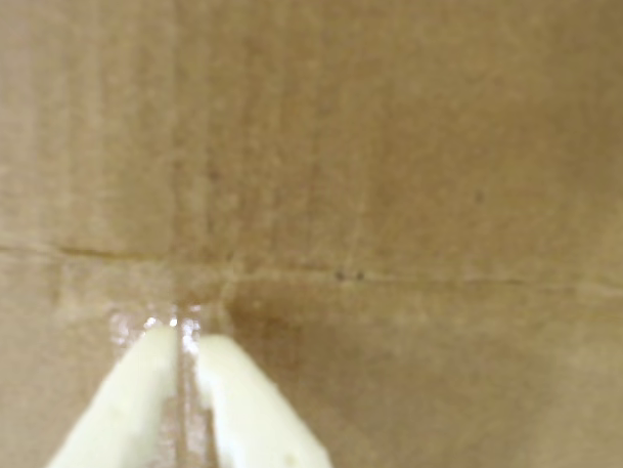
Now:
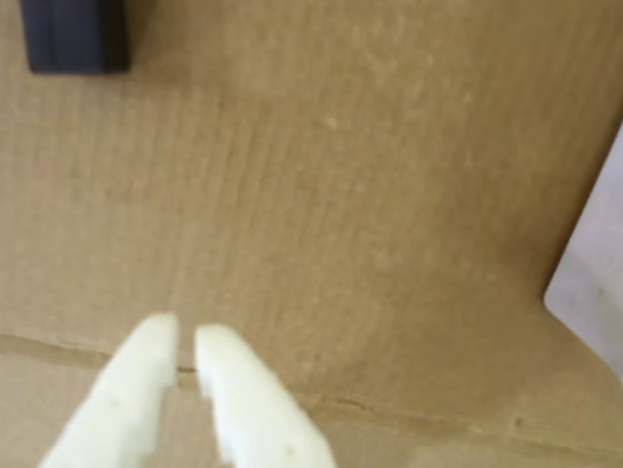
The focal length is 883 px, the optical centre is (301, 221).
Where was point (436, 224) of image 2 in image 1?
out of view
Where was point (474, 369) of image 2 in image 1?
[564, 145]
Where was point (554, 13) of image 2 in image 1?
out of view
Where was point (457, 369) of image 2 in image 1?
[527, 151]
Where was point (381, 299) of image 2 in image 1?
[319, 4]
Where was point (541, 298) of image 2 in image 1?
out of view
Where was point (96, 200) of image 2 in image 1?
out of view
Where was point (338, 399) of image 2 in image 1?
[284, 269]
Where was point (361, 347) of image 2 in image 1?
[305, 133]
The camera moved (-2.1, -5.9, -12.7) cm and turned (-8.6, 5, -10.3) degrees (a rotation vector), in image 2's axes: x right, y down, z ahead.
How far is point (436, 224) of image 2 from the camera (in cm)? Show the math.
Match in image 1: out of view, so can't triangulate
Estimated depth ~ 21.5 cm
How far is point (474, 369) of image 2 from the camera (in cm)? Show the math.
Match in image 1: (564, 145)
Lens distortion: small
Without the rotation = (564, 145) rotated by (8.6, -5, 10.3) degrees = (508, 55)
Disparity in y = 55 - 369 = -314 px
Pixels from centre = 55 - 221 = -166 px
Depth = (focal length * move down - pixels from centre * move ahead) / disparity = (883 * (-5.9) - (-166) * (-12.7)) / (-314) = (-5209.7 - 2108.2) / (-314) = -7317.9 / (-314) = 23.3 cm
